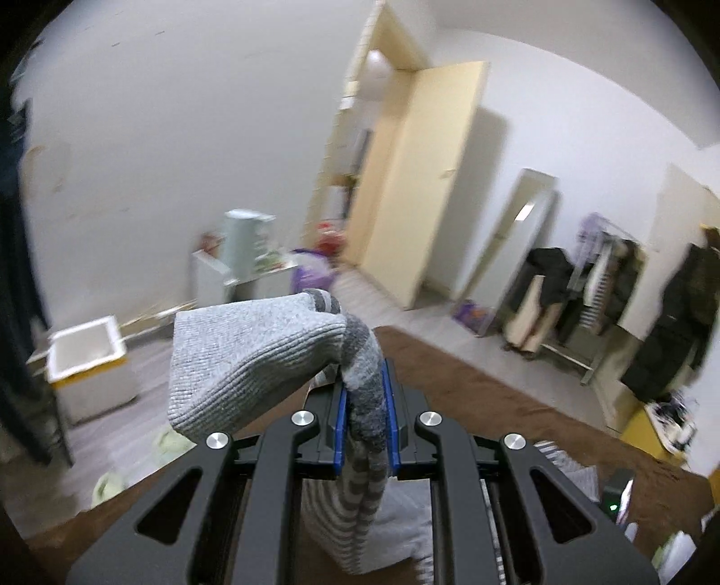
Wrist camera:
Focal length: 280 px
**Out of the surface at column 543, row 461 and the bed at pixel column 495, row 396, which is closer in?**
That would be the surface at column 543, row 461.

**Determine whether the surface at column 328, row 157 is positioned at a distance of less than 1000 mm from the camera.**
No.

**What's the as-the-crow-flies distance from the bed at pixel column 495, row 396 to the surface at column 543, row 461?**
I get 655 mm.

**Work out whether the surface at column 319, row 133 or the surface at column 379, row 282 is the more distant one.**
The surface at column 379, row 282 is further away.

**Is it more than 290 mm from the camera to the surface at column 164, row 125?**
Yes.

